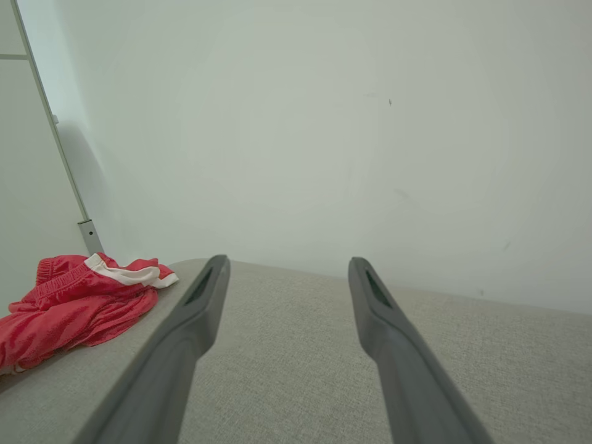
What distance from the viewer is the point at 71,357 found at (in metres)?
0.34

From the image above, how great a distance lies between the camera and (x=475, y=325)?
1.012ft

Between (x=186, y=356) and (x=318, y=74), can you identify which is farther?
(x=318, y=74)

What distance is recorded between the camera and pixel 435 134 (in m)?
0.49

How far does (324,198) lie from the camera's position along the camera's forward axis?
0.63 metres

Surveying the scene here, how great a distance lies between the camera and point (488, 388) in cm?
22.9

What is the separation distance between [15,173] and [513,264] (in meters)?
1.26

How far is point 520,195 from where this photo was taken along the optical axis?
45.4 cm

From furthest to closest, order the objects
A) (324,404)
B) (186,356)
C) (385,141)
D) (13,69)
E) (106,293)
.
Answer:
(13,69) → (385,141) → (106,293) → (324,404) → (186,356)

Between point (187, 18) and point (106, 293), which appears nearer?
point (106, 293)

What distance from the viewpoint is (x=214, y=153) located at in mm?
751

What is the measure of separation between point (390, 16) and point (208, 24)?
0.39 metres

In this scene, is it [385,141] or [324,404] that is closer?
[324,404]

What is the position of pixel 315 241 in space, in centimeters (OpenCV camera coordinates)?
(4.3, 4.4, 67.9)

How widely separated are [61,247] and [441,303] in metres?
1.12

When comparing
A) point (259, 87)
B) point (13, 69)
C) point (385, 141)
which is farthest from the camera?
point (13, 69)

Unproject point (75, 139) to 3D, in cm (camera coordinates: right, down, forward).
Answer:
(-82.2, -30.9, 109.8)

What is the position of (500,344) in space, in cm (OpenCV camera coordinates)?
(18.7, 11.2, 27.5)

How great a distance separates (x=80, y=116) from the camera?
40.52 inches

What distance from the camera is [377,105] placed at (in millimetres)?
517

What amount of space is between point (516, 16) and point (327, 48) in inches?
10.92

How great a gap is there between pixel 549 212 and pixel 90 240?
122.6cm

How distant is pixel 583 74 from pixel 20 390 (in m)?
0.76
